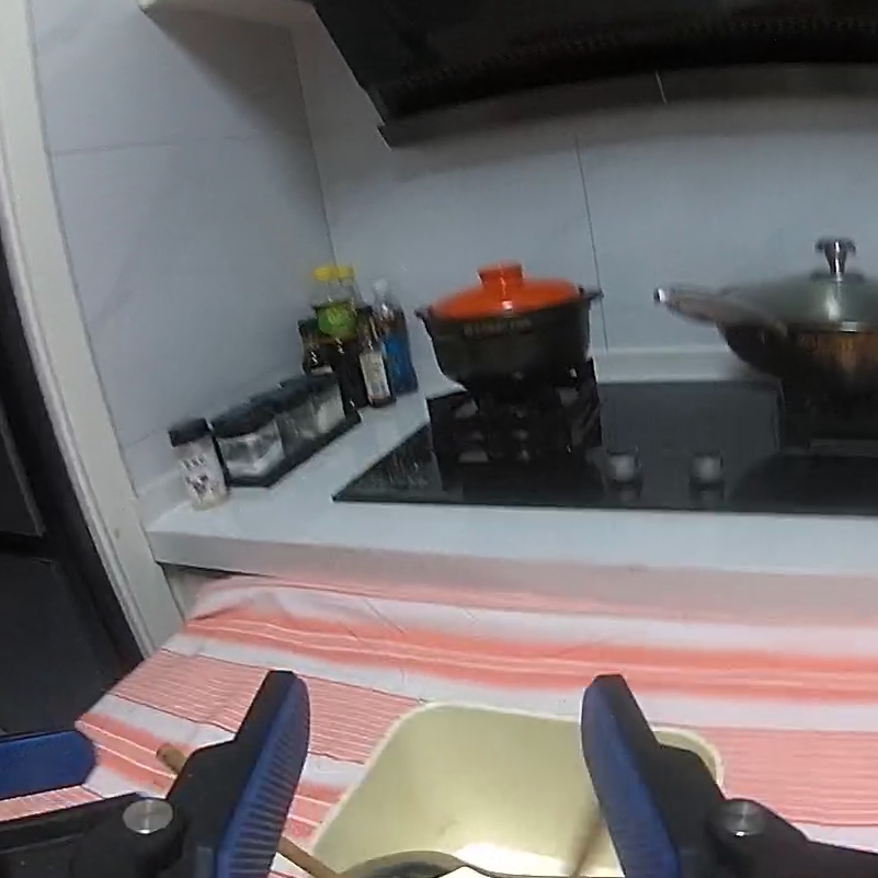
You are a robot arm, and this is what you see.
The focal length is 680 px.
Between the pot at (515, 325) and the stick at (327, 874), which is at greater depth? The pot.
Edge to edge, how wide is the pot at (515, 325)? Approximately 20.1 cm.
